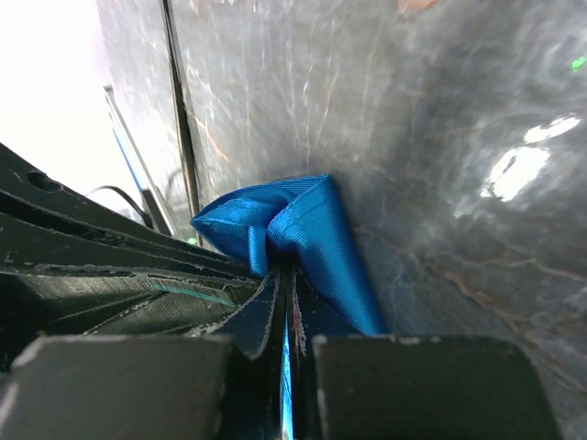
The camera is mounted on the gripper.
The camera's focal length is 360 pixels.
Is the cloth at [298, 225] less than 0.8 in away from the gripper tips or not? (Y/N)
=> N.
